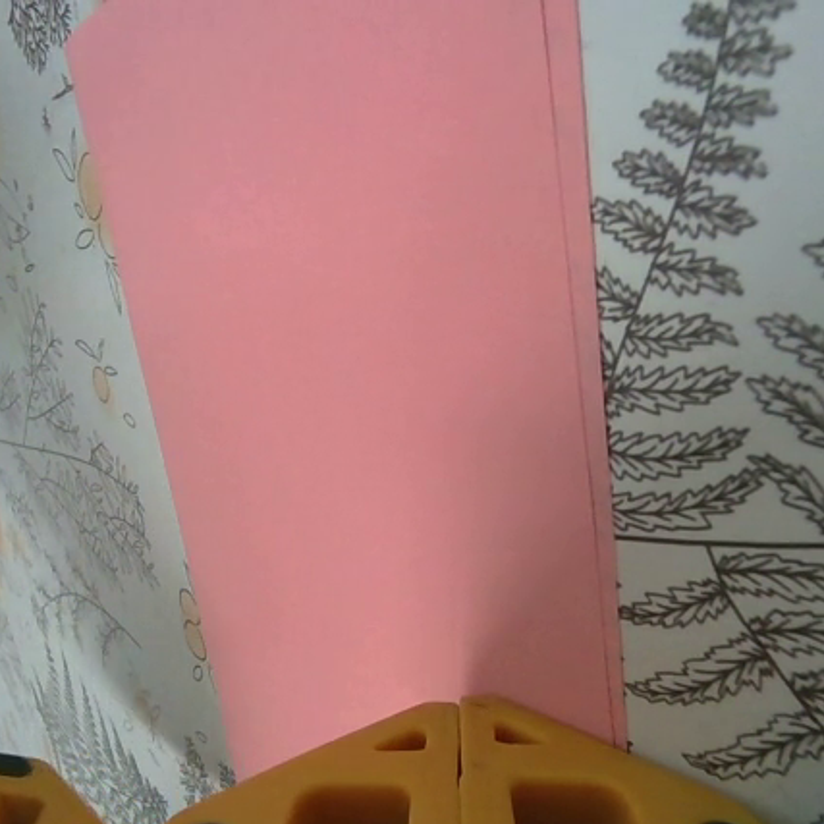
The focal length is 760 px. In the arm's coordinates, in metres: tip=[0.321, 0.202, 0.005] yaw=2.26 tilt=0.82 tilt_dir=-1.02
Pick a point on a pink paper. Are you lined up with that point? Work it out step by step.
Pink paper: pixel (334, 174)
Spot straight below the gripper: (473, 732)
Error right in the image ~ -0.023 m
Error up in the image ~ 0.065 m
Image right, in the arm's axes = (cos(yaw), sin(yaw)) = (cos(2.26), sin(2.26)) = (-0.636, 0.772)
Image up, in the arm's axes = (-sin(yaw), cos(yaw)) = (-0.772, -0.636)
Move = error right * image right + error up * image up = -0.023 * (-0.636, 0.772) + 0.065 * (-0.772, -0.636) = (-0.036, -0.059) m
New position = tip + move = (0.321, 0.202) + (-0.036, -0.059) = (0.285, 0.143) m
Distance to move = sqrt((-0.036)**2 + (-0.059)**2) = 0.069 m
Lined up (within 0.02 m)? 0.069 >= 0.02, so no
